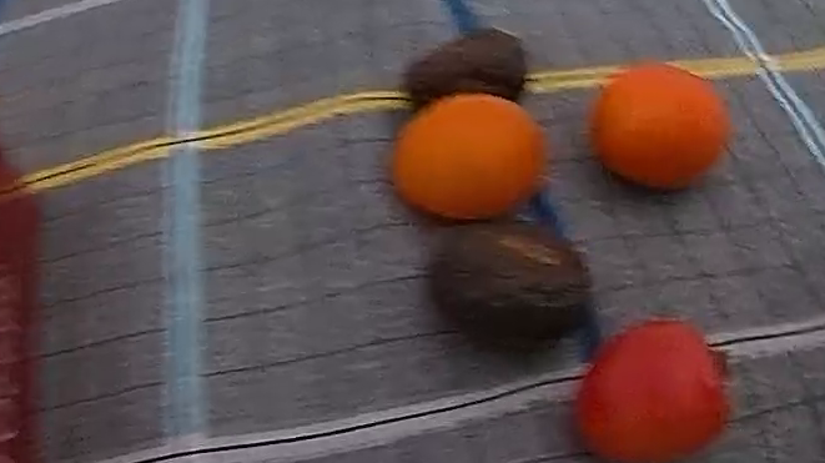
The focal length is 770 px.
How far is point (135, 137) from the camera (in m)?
0.237
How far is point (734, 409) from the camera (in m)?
0.180
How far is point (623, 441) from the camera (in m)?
0.158
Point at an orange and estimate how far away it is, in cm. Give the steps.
Location: (466, 156)
Edge pixels: (392, 157), (544, 157)
Apparent span = 544 - 392 = 152 px
Physical span: about 4.1 cm
Distance from the camera = focal length * physical span / apparent span = 770 * 4.1 / 152 = 20.8 cm
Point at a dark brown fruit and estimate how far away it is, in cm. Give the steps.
Location: (514, 285)
Edge pixels: (431, 285), (589, 285)
Apparent span = 589 - 431 = 158 px
Physical span: about 3.7 cm
Distance from the camera = focal length * physical span / apparent span = 770 * 3.7 / 158 = 18.0 cm
